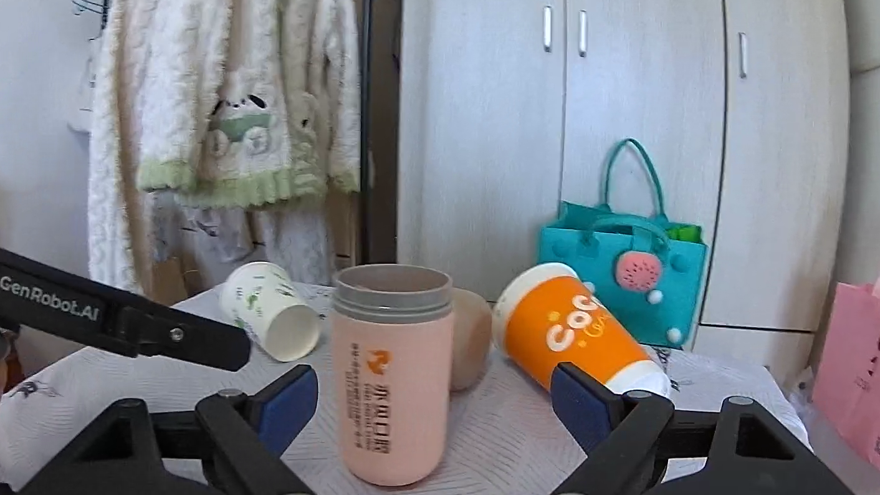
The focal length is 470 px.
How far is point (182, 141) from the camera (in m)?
0.621
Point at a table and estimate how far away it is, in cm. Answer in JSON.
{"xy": [490, 450], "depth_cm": 27.1}
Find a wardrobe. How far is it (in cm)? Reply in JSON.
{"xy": [614, 82], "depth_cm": 83.4}
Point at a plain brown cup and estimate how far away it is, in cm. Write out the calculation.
Location: (471, 347)
Edges: (471, 388), (472, 292)
Apparent size = sqrt((472 - 471)^2 + (388 - 292)^2) = 96 px
Real size ≈ 7.1 cm
Distance = focal length * real size / apparent size = 470 * 7.1 / 96 = 34.8 cm
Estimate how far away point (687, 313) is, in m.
0.726
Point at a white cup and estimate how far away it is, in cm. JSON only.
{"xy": [268, 310], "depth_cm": 35.1}
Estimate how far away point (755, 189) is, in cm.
80.4
